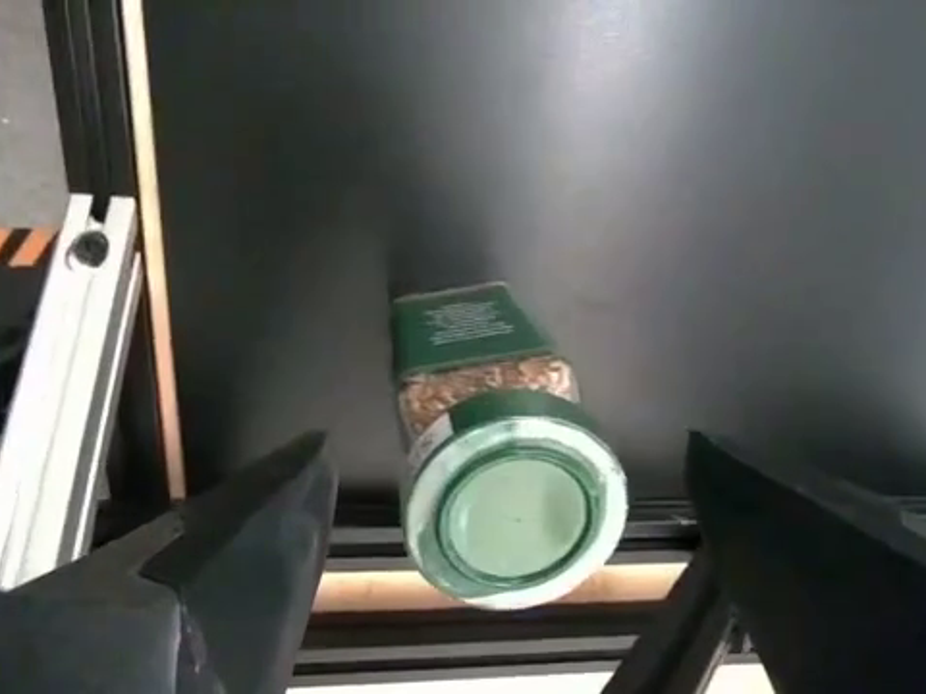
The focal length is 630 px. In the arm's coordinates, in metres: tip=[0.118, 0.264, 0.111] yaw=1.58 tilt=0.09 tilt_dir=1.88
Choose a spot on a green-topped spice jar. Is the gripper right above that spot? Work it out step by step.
Green-topped spice jar: pixel (498, 473)
Going straight down, the gripper lands at: (511, 437)
Gap right in the image ≈ -0.002 m
Gap up in the image ≈ -0.006 m
Image right, in the arm's axes = (cos(yaw), sin(yaw)) = (cos(1.58), sin(1.58)) = (-0.009, 1.000)
Image up, in the arm's axes = (-sin(yaw), cos(yaw)) = (-1.000, -0.009)
Move = gap right × image right + gap up × image up = -0.002 × (-0.009, 1.000) + (-0.006) × (-1.000, -0.009) = (0.006, -0.002) m
New position = tip + move = (0.118, 0.264) + (0.006, -0.002) = (0.124, 0.262) m
Distance to move = √(0.006² + (-0.002)²) = 0.006 m
Lined up (within 0.02 m)? 0.006 < 0.02, so yes
